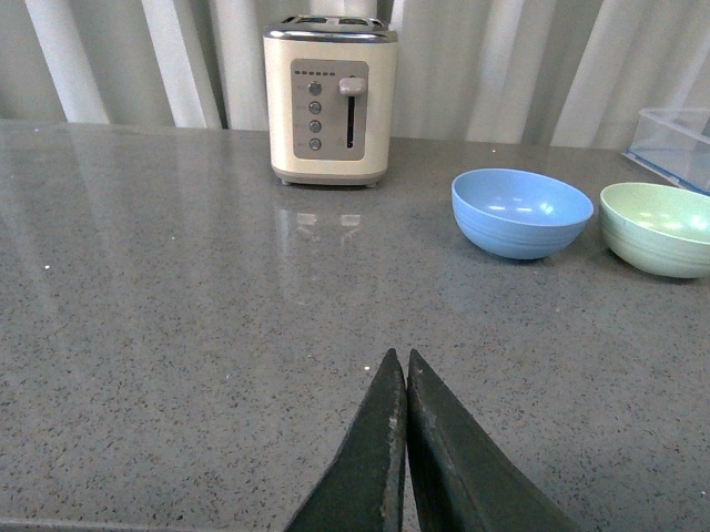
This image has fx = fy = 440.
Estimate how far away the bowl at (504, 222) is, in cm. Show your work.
Actual size: about 12.7 cm
Opposite edges: (454, 213), (591, 213)
Apparent size = 591 - 454 = 137 px
Depth = focal length * actual size / apparent size = 440 * 12.7 / 137 = 40.8 cm
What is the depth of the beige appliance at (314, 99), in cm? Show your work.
Actual size: about 14.4 cm
Opposite edges: (267, 98), (392, 102)
Apparent size = sqrt((392 - 267)^2 + (102 - 98)^2) = 125 px
Depth = focal length * actual size / apparent size = 440 * 14.4 / 125 = 50.7 cm
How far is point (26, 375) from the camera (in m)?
0.29
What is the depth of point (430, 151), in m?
0.72
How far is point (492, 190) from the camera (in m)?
0.49
